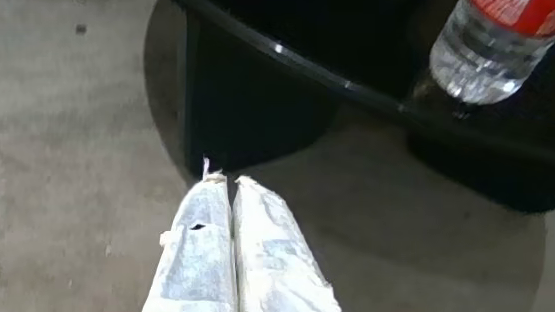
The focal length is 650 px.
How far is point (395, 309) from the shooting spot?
88.3 cm

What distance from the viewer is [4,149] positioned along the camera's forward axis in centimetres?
88.7

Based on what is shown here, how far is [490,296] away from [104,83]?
2.146 feet

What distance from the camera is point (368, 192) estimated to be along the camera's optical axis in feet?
3.316

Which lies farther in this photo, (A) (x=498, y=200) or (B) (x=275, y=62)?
(A) (x=498, y=200)

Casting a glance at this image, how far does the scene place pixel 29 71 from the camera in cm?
100.0

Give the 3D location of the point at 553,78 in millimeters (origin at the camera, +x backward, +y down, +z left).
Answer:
(-534, -55, -202)

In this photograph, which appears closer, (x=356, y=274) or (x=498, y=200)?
(x=356, y=274)

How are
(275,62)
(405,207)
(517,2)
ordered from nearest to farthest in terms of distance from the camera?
(517,2) → (275,62) → (405,207)

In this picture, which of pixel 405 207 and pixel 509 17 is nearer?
pixel 509 17

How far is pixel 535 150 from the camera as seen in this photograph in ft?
1.534

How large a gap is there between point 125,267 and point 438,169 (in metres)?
0.529

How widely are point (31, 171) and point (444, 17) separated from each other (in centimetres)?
58.5

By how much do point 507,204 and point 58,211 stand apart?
680 mm

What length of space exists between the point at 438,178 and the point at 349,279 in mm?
264

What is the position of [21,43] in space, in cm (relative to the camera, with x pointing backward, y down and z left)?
(-103.5, -18.6, 41.9)

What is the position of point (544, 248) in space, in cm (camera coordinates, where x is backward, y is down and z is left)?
(-102.8, 14.2, -39.0)

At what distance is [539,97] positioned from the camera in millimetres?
513

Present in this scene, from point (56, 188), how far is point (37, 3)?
410mm

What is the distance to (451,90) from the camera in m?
0.481

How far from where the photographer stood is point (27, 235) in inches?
31.69

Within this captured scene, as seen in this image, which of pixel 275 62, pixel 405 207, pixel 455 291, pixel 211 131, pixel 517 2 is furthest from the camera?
pixel 405 207

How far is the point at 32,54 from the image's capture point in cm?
102.5
